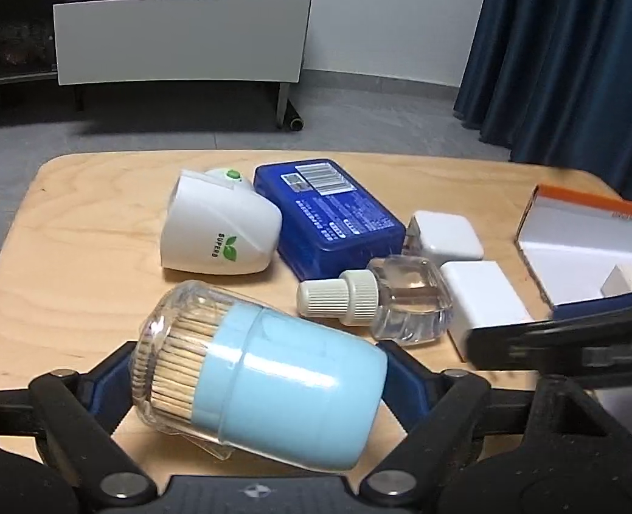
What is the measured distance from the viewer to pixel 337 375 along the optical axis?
4.62 inches

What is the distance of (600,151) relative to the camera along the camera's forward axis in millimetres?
1065

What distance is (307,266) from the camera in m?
0.234

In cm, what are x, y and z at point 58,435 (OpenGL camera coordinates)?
(-4.5, -3.3, -6.8)

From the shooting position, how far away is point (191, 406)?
0.113 meters

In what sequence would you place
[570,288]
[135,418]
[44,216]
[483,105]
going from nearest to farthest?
[135,418]
[44,216]
[570,288]
[483,105]

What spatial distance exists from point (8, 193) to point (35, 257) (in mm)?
816

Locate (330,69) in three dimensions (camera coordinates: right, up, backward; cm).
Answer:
(6.4, 66.6, -152.9)

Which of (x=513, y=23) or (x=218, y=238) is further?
(x=513, y=23)

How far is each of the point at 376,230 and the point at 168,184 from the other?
0.148 metres

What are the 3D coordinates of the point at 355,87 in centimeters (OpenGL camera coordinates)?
(15.6, 61.8, -159.3)

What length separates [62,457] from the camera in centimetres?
6.4

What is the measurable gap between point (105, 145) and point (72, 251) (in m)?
0.944

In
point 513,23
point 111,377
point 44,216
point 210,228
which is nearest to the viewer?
point 111,377

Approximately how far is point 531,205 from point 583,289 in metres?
0.070

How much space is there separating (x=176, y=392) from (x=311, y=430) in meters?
0.037

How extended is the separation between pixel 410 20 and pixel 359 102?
36.6 cm

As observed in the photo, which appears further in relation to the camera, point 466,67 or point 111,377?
point 466,67

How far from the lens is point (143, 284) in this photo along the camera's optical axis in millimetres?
223

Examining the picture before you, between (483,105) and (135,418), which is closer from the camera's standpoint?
(135,418)

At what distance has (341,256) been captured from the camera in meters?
0.228

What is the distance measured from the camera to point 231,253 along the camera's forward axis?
0.715 feet

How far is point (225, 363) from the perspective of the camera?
0.115 metres
